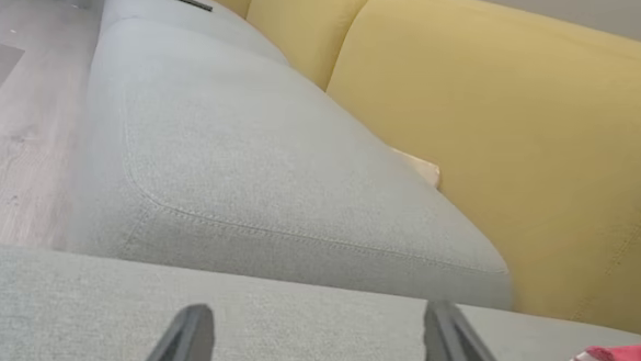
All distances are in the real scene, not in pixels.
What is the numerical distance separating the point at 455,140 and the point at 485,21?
0.834 feet

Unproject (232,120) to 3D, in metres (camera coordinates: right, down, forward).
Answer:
(-0.124, -0.083, 0.779)

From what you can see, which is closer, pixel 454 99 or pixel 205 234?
pixel 205 234

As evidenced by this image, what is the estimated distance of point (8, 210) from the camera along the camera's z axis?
1.026 m

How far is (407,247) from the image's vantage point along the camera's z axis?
0.655m

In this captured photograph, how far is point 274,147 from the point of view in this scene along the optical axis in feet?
2.391

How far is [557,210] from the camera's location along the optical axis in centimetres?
77.5

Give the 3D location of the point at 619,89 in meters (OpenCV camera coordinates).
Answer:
(0.410, -0.123, 0.762)

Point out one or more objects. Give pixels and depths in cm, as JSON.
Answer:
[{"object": "yellow backrest", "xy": [556, 140], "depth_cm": 81.9}]

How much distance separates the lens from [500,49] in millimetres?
1004

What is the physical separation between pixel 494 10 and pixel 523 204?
49.1 cm

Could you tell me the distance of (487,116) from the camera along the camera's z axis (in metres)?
0.970

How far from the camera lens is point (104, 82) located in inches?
37.70

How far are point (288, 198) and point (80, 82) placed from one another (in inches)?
63.39

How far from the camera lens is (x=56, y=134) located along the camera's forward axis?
145.7 centimetres

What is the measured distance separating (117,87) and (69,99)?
100.6 cm

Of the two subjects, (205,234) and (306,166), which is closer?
(205,234)

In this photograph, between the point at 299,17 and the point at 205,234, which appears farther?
the point at 299,17
